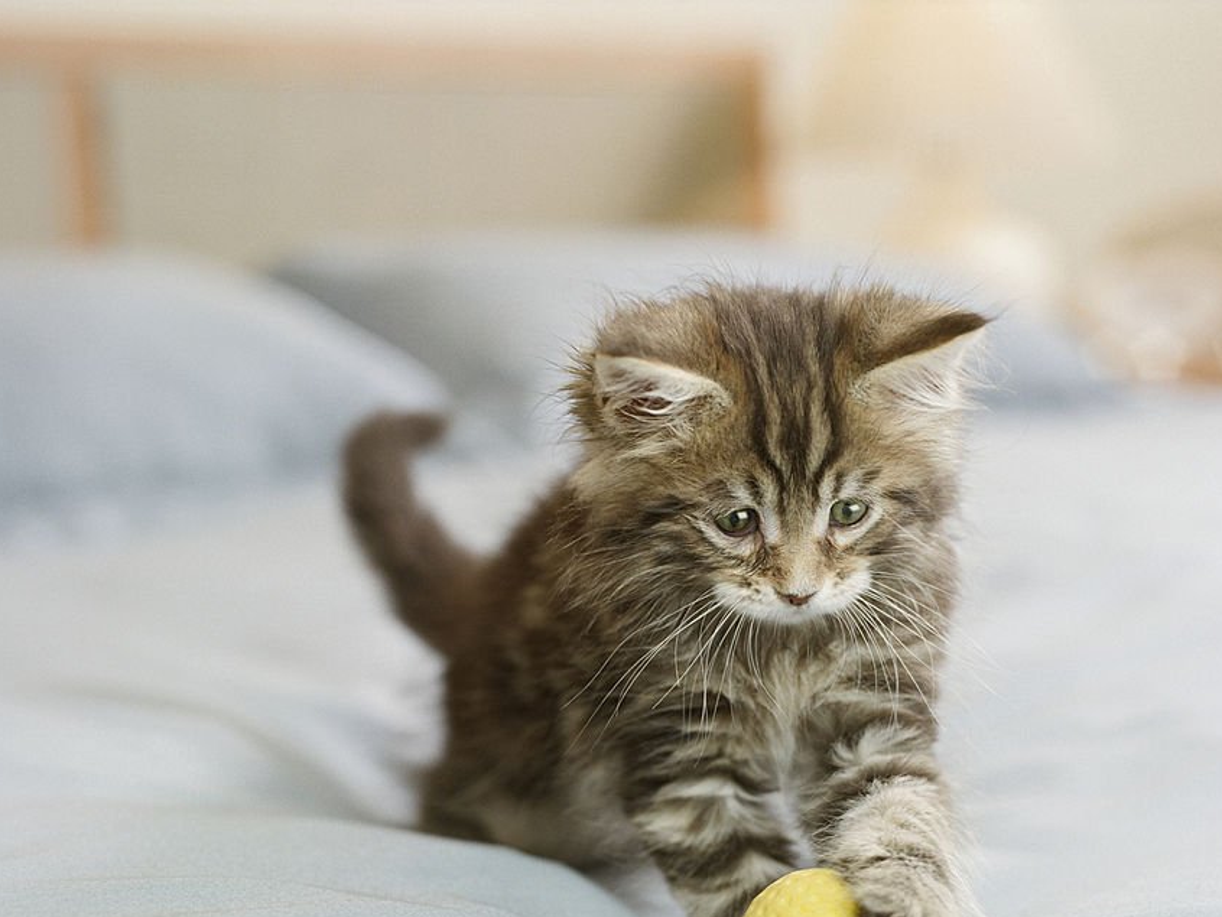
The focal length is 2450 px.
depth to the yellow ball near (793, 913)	65.0 cm
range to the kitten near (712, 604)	68.6 cm
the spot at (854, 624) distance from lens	69.7 cm
